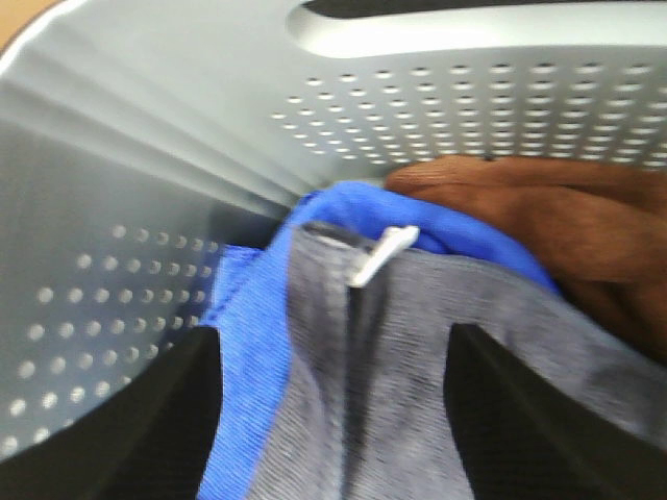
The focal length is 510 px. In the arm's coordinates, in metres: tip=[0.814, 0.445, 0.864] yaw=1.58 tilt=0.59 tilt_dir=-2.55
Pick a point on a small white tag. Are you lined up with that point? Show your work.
Small white tag: at (379, 252)
Going straight down, the gripper lands at: (376, 343)
Gap right in the picture ≈ 0.004 m
Gap up in the picture ≈ 0.028 m
Picture right, in the arm's axes = (cos(yaw), sin(yaw)) = (cos(1.58), sin(1.58)) = (-0.009, 1.000)
Picture up, in the arm's axes = (-sin(yaw), cos(yaw)) = (-1.000, -0.009)
Move = gap right × picture right + gap up × picture up = 0.004 × (-0.009, 1.000) + 0.028 × (-1.000, -0.009) = (-0.028, 0.004) m
New position = tip + move = (0.814, 0.445) + (-0.028, 0.004) = (0.786, 0.449) m
Distance to move = √((-0.028)² + 0.004²) = 0.028 m
Lined up (within 0.02 m)? 0.028 ≥ 0.02, so no
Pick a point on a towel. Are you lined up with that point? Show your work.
Towel: at (396, 366)
Going straight down, the gripper lands at: (376, 343)
Gap right in the picture ≈ 0.005 m
Gap up in the picture ≈ -0.007 m
Picture right, in the arm's axes = (cos(yaw), sin(yaw)) = (cos(1.58), sin(1.58)) = (-0.009, 1.000)
Picture up, in the arm's axes = (-sin(yaw), cos(yaw)) = (-1.000, -0.009)
Move = gap right × picture right + gap up × picture up = 0.005 × (-0.009, 1.000) + (-0.007) × (-1.000, -0.009) = (0.007, 0.005) m
New position = tip + move = (0.814, 0.445) + (0.007, 0.005) = (0.821, 0.450) m
Distance to move = √(0.007² + 0.005²) = 0.009 m
Lined up (within 0.02 m)? 0.009 < 0.02, so yes
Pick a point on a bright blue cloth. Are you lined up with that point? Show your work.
Bright blue cloth: at (250, 344)
Going straight down, the gripper lands at: (376, 343)
Gap right in the picture ≈ -0.044 m
Gap up in the picture ≈ -0.003 m
Picture right, in the arm's axes = (cos(yaw), sin(yaw)) = (cos(1.58), sin(1.58)) = (-0.009, 1.000)
Picture up, in the arm's axes = (-sin(yaw), cos(yaw)) = (-1.000, -0.009)
Move = gap right × picture right + gap up × picture up = -0.044 × (-0.009, 1.000) + (-0.003) × (-1.000, -0.009) = (0.003, -0.044) m
New position = tip + move = (0.814, 0.445) + (0.003, -0.044) = (0.817, 0.401) m
Distance to move = √(0.003² + (-0.044)²) = 0.044 m
Lined up (within 0.02 m)? 0.044 ≥ 0.02, so no
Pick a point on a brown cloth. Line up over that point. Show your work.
Brown cloth: at (563, 219)
Going straight down, the gripper lands at: (376, 343)
Gap right in the picture ≈ 0.058 m
Gap up in the picture ≈ 0.042 m
Picture right, in the arm's axes = (cos(yaw), sin(yaw)) = (cos(1.58), sin(1.58)) = (-0.009, 1.000)
Picture up, in the arm's axes = (-sin(yaw), cos(yaw)) = (-1.000, -0.009)
Move = gap right × picture right + gap up × picture up = 0.058 × (-0.009, 1.000) + 0.042 × (-1.000, -0.009) = (-0.043, 0.058) m
New position = tip + move = (0.814, 0.445) + (-0.043, 0.058) = (0.771, 0.503) m
Distance to move = √((-0.043)² + 0.058²) = 0.072 m
Lined up already (within 0.02 m)? 0.072 ≥ 0.02, so no
